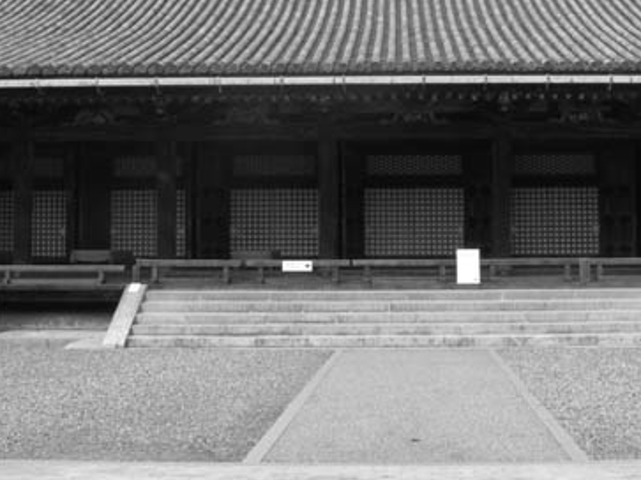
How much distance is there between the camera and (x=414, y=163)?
50.6 ft

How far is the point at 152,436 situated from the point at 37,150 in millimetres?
10517

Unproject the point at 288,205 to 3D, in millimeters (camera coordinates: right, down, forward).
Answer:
(-516, -574, 15620)

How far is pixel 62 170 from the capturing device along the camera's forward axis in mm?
16214

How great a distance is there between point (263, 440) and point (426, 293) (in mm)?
6417

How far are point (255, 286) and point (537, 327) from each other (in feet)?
12.7

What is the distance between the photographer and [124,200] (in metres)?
16.1

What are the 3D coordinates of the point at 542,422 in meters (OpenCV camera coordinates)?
(1.58, 1.30, 6.63)

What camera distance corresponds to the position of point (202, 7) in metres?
15.6

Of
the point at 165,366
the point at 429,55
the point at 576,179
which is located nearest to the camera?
the point at 165,366

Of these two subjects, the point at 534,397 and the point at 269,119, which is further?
the point at 269,119

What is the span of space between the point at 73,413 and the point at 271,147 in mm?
8507

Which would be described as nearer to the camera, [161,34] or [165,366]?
[165,366]

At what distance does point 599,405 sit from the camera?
24.3 feet

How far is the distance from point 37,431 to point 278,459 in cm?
213

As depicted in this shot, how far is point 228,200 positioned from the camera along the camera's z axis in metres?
15.7

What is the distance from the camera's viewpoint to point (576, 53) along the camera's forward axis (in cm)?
1218

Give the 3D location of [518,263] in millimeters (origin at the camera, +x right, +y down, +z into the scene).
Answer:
(2636, 322, 12355)

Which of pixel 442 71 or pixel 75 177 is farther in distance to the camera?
pixel 75 177

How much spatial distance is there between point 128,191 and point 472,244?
584 cm

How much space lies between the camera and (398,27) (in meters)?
14.2

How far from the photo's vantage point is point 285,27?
14.4 metres

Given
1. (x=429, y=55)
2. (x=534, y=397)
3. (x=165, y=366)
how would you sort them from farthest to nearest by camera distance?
(x=429, y=55)
(x=165, y=366)
(x=534, y=397)
